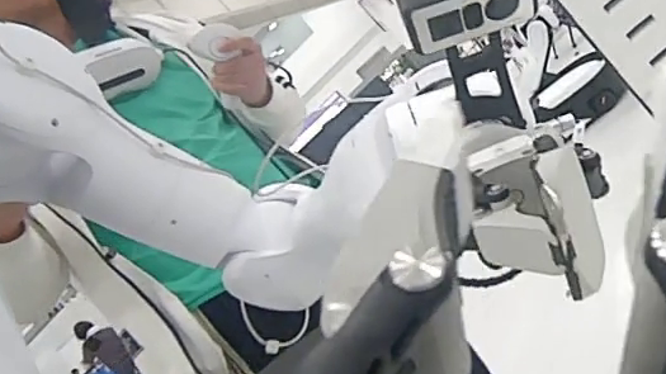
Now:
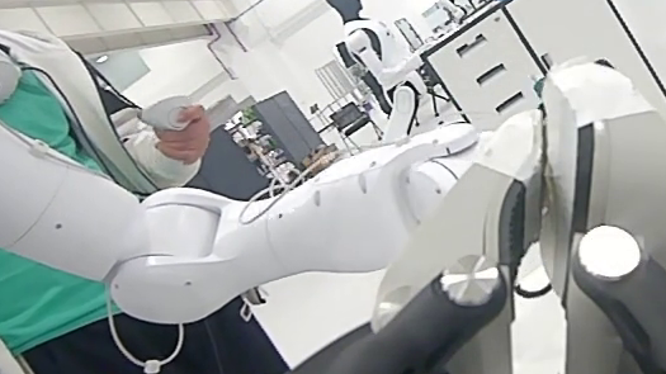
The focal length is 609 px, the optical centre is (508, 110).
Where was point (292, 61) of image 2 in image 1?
hidden
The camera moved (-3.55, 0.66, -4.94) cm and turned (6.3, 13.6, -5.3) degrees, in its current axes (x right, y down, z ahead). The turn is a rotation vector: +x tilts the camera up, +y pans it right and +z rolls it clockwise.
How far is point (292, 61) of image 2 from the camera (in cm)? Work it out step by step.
In image 1: hidden, so can't triangulate
Depth ≈ 662.1 cm
